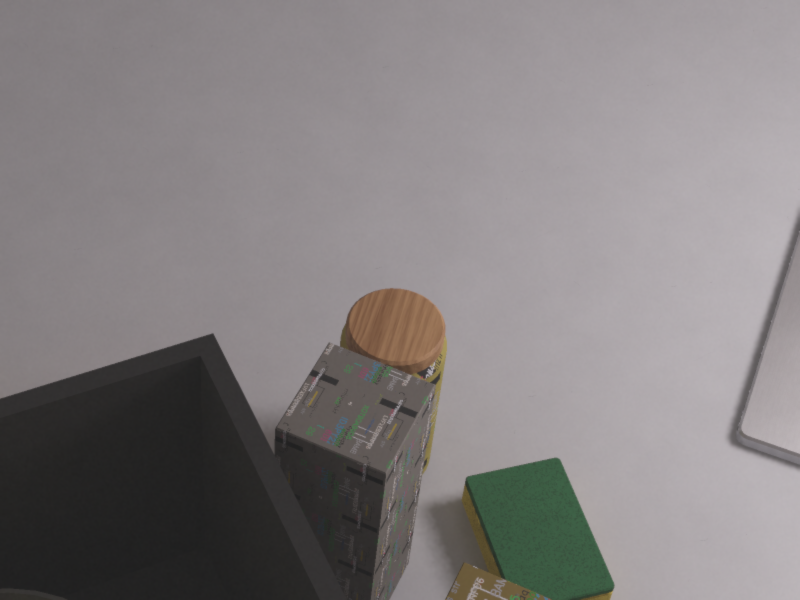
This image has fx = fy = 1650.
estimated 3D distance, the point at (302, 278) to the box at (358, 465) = 15.1 inches
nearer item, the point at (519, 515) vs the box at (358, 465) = The box at (358, 465)
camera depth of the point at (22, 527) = 41.2 inches
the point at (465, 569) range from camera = 43.0 inches
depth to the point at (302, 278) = 52.4 inches
